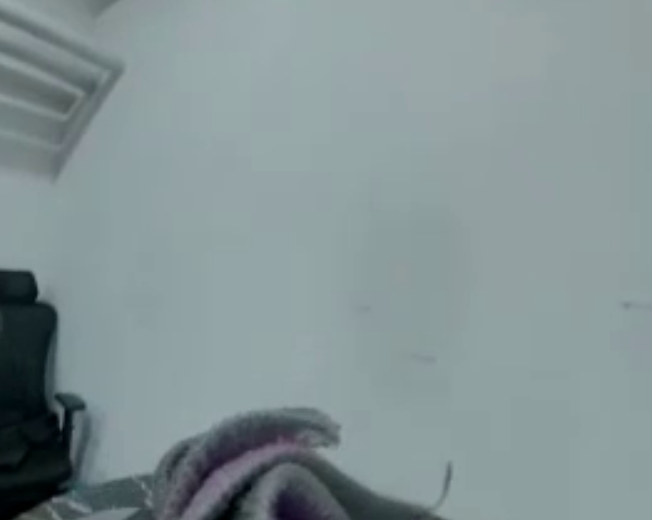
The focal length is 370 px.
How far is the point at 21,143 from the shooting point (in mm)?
1378

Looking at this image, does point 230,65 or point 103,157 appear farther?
point 103,157

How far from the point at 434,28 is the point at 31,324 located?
1.687 m

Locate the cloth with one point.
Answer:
(247, 454)

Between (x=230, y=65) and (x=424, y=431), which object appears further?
(x=230, y=65)

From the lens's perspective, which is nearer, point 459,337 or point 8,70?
point 459,337

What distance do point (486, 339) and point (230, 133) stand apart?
2.705 ft

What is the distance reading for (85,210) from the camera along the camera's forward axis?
1.345 m

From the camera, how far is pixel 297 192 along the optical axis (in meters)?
0.926

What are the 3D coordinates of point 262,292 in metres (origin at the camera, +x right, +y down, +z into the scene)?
(-0.149, 0.076, 0.907)

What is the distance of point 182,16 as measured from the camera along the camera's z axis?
1.273m

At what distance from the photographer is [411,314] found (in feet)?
2.498

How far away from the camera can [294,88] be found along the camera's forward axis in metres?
0.988

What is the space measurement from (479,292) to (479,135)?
0.306 meters

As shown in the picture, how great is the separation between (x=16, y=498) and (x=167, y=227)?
994mm

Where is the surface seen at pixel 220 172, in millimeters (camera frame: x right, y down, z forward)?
(-285, -253, 1047)

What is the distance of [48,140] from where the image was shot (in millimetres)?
1502

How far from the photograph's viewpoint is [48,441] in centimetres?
97.4
